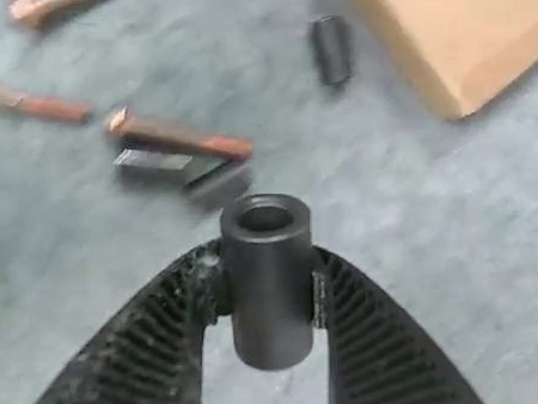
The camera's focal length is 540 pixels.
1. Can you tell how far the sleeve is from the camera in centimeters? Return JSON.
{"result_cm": 11.9}
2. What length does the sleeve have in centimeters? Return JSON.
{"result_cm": 4.2}
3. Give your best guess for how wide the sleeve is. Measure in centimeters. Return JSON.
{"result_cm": 1.8}
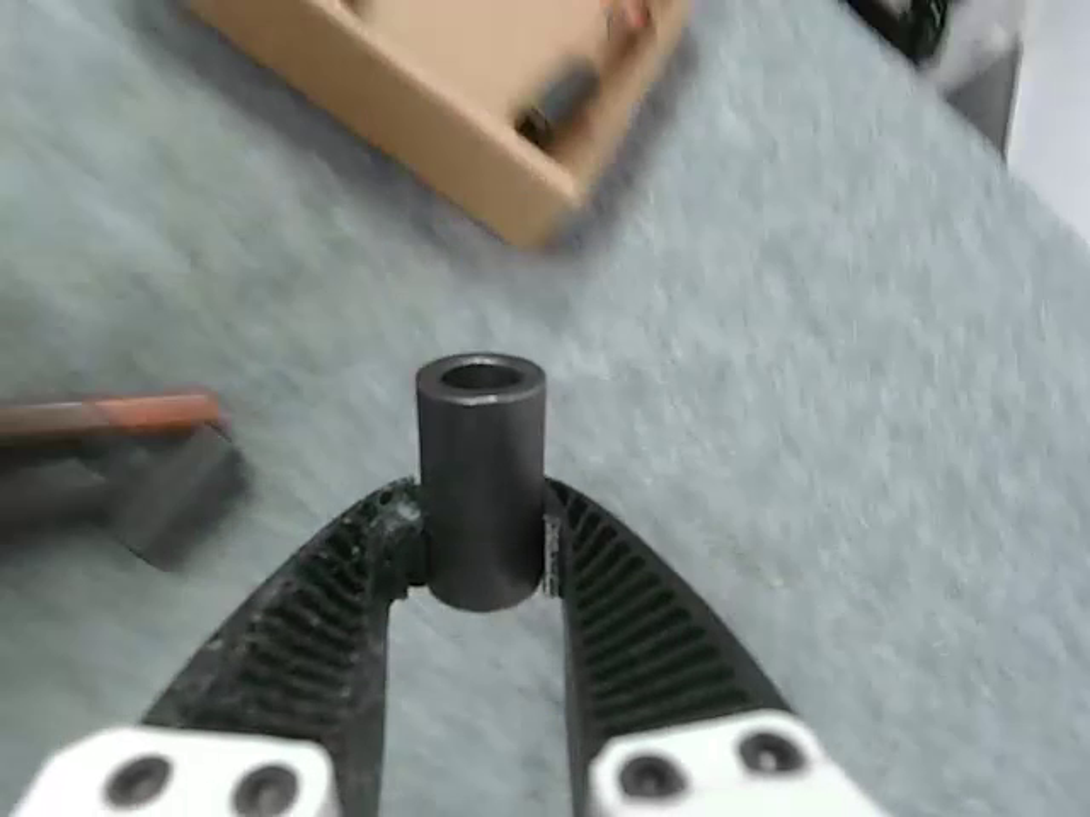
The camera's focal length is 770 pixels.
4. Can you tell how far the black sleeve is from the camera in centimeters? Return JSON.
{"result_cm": 10.9}
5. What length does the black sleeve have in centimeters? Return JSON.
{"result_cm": 4.0}
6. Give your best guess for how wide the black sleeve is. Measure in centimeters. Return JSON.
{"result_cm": 1.9}
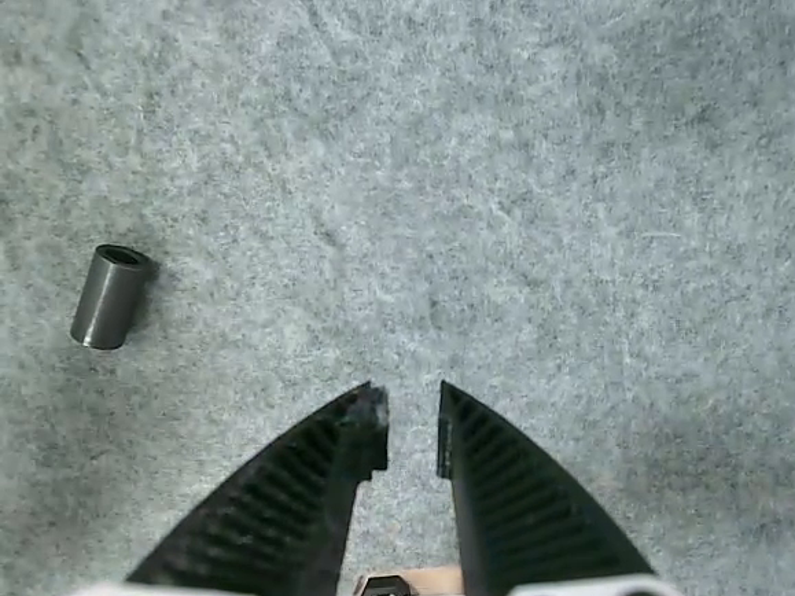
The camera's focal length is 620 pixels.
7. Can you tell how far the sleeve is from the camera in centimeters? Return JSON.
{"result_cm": 21.5}
